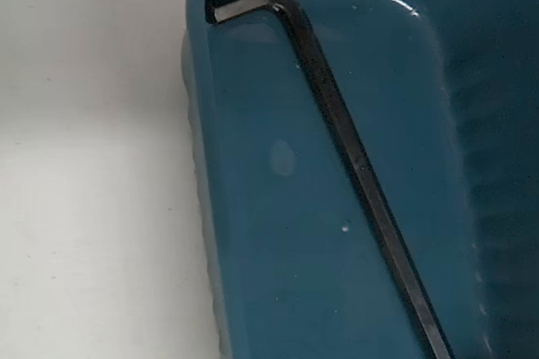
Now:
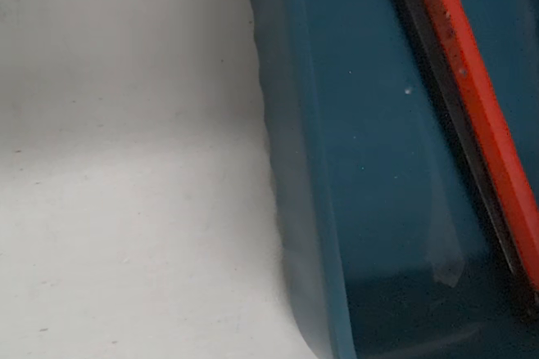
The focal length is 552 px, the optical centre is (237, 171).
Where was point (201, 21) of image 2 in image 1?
[149, 175]
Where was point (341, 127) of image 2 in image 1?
[282, 266]
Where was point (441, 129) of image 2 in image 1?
[377, 261]
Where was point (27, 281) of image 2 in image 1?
out of view
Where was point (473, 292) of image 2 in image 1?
out of view
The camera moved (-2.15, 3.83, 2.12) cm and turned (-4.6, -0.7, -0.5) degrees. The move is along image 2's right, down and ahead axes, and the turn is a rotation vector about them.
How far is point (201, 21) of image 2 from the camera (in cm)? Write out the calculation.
In image 1: (149, 175)
Lens distortion: small, but non-square pixels can throw off triangulation
Depth ≈ 22.2 cm
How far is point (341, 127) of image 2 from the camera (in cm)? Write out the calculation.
In image 1: (282, 266)
Lens distortion: small, but non-square pixels can throw off triangulation
Depth ≈ 23.7 cm
